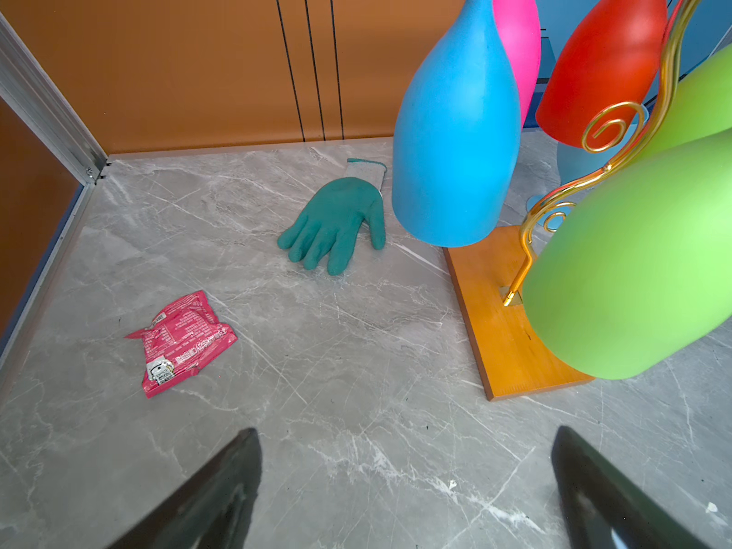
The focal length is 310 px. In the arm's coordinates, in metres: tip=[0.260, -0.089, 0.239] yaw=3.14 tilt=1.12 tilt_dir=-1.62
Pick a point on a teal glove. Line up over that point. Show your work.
Teal glove: pixel (344, 204)
Spot straight below the gripper: (381, 497)
Gap right in the image ~ -0.067 m
Gap up in the image ~ 0.322 m
Image right, in the arm's axes = (cos(yaw), sin(yaw)) = (cos(3.14), sin(3.14)) = (-1.000, 0.002)
Image up, in the arm's axes = (-sin(yaw), cos(yaw)) = (-0.002, -1.000)
Move = gap right * image right + gap up * image up = -0.067 * (-1.000, 0.002) + 0.322 * (-0.002, -1.000) = (0.066, -0.322) m
Target = tip + move = (0.260, -0.089) + (0.066, -0.322) = (0.326, -0.411) m
Distance to move = sqrt(0.066**2 + (-0.322)**2) = 0.329 m
Lined up before moving (within 0.02 m)? 0.329 >= 0.02, so no
